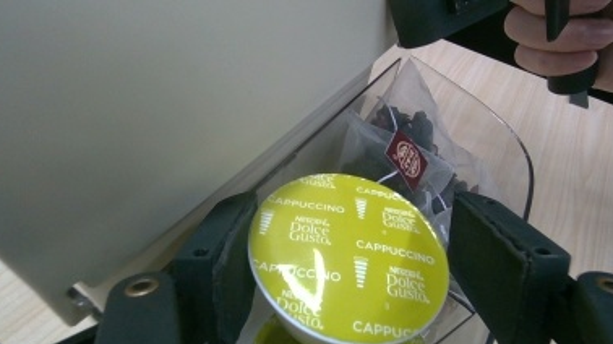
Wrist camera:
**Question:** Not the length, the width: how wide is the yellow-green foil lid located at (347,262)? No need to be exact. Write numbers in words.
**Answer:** five centimetres

